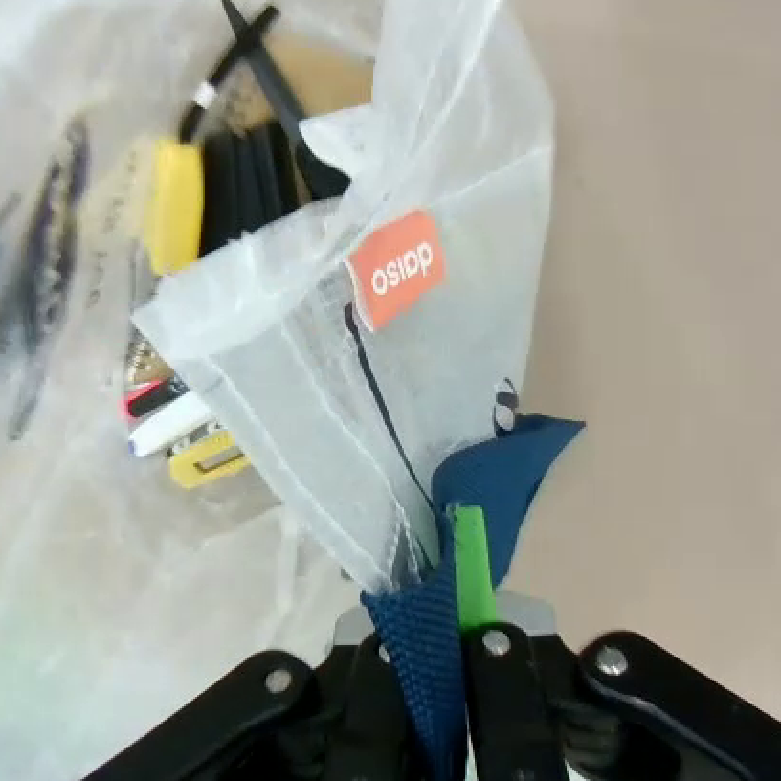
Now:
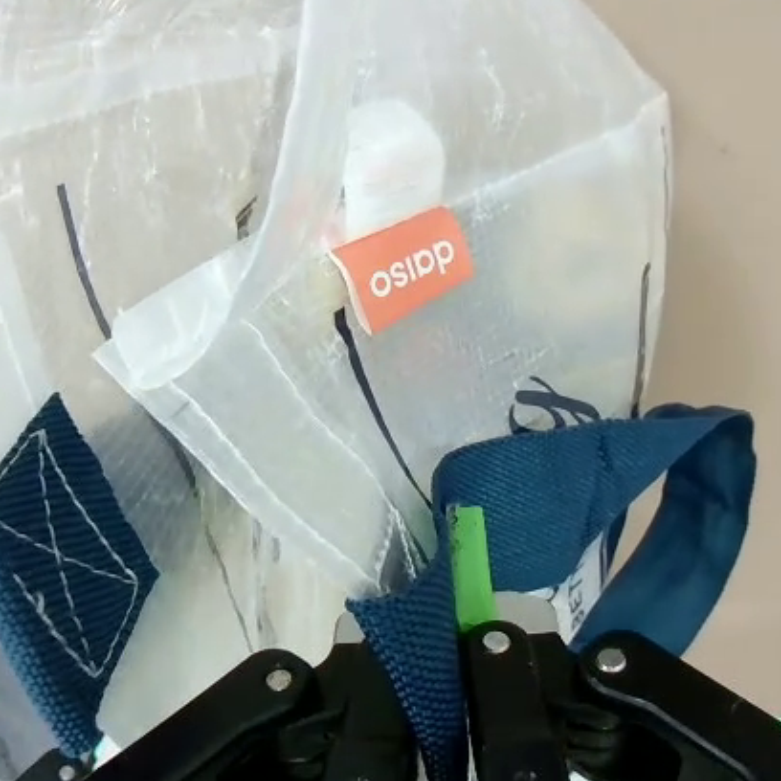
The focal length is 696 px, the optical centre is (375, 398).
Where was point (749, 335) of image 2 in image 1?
[558, 360]
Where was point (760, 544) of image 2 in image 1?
[522, 563]
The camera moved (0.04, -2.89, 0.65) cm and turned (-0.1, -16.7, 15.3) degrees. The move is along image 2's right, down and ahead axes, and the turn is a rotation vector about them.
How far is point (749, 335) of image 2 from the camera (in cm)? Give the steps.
Same point in image 1: (558, 360)
Lens distortion: too large to triangulate
Depth ~ 32.6 cm
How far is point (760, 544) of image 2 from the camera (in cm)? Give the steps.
Same point in image 1: (522, 563)
Lens distortion: too large to triangulate
Depth ~ 37.1 cm
